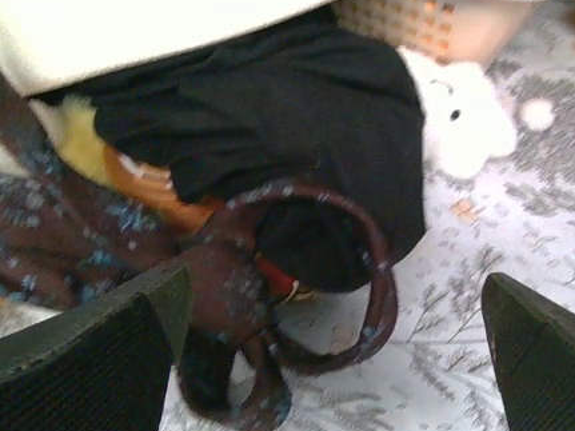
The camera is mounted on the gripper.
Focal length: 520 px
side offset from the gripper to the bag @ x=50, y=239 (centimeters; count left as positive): 10.6
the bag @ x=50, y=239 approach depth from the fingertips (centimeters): 3.0
